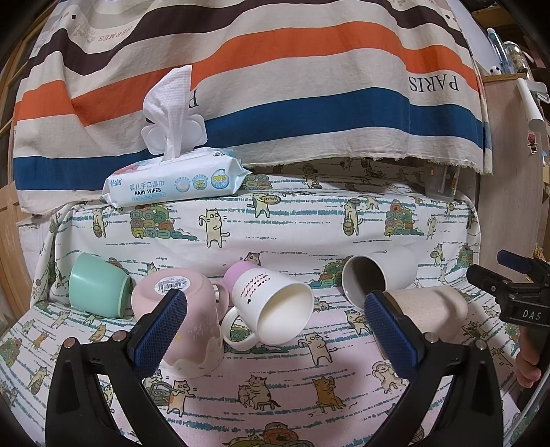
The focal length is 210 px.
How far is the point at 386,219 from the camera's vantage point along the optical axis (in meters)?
0.312

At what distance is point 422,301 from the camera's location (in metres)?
0.172

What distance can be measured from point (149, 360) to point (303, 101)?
0.361 metres

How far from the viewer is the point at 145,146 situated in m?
0.302

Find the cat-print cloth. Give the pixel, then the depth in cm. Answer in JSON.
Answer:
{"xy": [292, 220], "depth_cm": 28.9}

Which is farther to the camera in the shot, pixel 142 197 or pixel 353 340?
pixel 142 197

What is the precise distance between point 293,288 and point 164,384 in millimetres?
182

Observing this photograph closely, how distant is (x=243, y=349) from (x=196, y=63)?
17.47 inches

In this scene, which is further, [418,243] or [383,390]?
[418,243]

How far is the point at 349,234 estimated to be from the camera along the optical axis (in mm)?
302

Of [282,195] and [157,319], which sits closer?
[157,319]

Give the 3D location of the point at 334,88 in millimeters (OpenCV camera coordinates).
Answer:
(99, -229, 279)

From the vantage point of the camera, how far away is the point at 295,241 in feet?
0.962

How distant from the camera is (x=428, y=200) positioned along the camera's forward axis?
13.04 inches

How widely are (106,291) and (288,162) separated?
0.358 m

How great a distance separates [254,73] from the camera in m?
0.274

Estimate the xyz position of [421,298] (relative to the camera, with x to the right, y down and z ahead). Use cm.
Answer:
(15.7, 7.3, 17.5)

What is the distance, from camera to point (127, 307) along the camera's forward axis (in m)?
0.253
